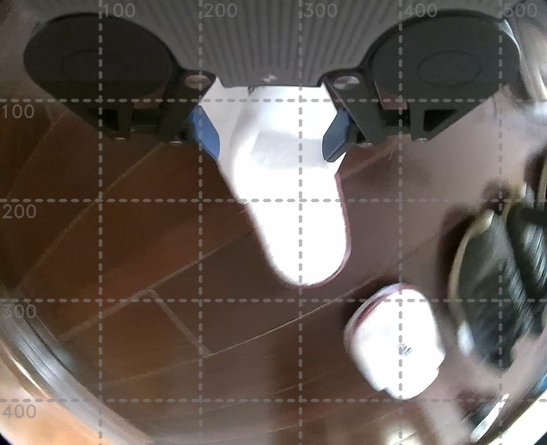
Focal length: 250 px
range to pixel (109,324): 28.4 cm
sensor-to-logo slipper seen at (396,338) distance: 25.7 cm
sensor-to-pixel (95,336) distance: 28.9 cm
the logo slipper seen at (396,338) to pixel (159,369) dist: 33.4 cm
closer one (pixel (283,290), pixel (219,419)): pixel (283,290)
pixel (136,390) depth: 32.1 cm
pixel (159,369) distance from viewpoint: 30.8 cm
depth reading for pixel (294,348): 31.6 cm
